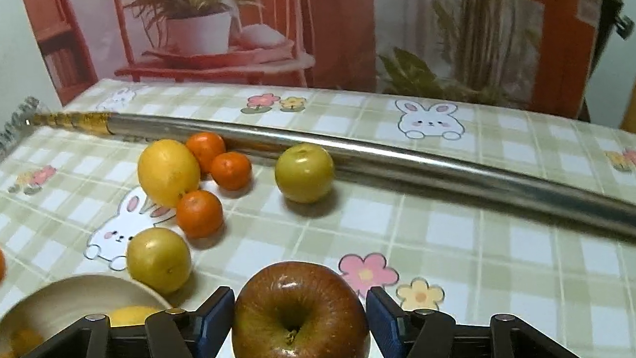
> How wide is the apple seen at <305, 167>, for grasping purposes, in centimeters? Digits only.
4.6
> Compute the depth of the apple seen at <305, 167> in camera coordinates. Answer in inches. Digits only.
10.7
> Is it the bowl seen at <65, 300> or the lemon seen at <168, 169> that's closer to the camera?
bowl
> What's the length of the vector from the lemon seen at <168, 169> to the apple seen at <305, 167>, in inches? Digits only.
4.3
